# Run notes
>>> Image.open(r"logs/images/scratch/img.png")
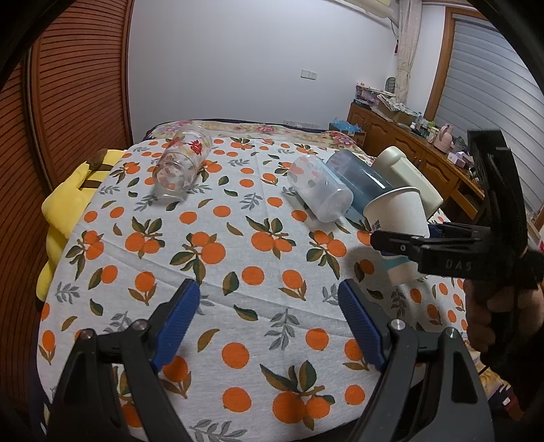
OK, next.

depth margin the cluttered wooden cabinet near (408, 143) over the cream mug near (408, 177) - 1041 millimetres
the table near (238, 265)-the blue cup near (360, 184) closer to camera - the table
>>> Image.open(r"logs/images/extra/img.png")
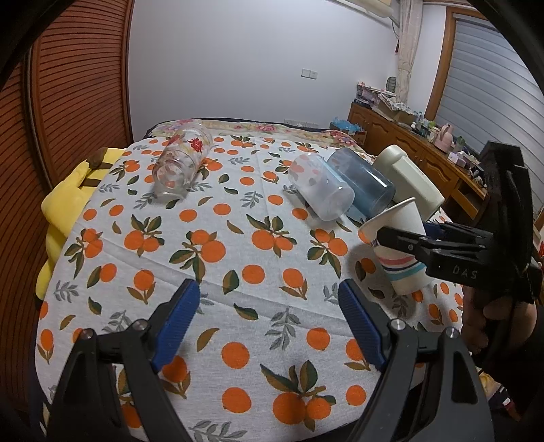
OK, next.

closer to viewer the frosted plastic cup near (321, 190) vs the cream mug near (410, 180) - the frosted plastic cup
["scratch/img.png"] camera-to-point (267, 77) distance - 1672 millimetres
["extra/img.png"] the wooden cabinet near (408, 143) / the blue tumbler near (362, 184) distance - 1592 millimetres
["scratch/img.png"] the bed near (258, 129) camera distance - 1261 millimetres
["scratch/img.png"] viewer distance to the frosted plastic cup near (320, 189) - 241 millimetres
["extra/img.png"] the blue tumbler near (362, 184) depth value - 256 millimetres
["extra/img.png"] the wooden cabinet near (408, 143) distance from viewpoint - 1325 millimetres
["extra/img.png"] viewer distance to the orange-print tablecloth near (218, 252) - 198 millimetres
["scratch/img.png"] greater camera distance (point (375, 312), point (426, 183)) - point (426, 183)
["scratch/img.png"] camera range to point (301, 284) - 192 millimetres
